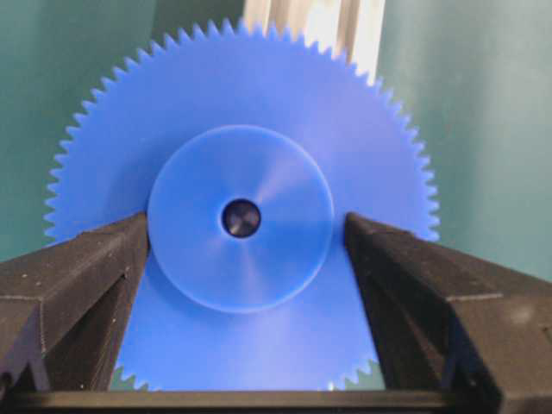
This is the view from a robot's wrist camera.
How far does the surface at <413, 160> lie from the point of view of this shot, in cm? No need to be exact.
Roughly 16 centimetres from the viewpoint.
How far does the surface at <373, 189> lie from the point of view of this shot, in cm? No need to be exact.
Roughly 16 centimetres from the viewpoint.
How far does the surface at <504, 62> lie from the point of view of this shot, in cm? No need to be exact.
Roughly 25 centimetres from the viewpoint.
How far does the surface at <438, 105> lie from the point of view of this shot, in cm? No need to be exact.
Roughly 25 centimetres from the viewpoint.
How far does the surface at <370, 224> lie from the point of view of this shot, in cm? No need to be exact.
Roughly 15 centimetres from the viewpoint.
How far does the surface at <506, 200> lie from the point of view of this shot, in cm? No need to be exact.
Roughly 24 centimetres from the viewpoint.
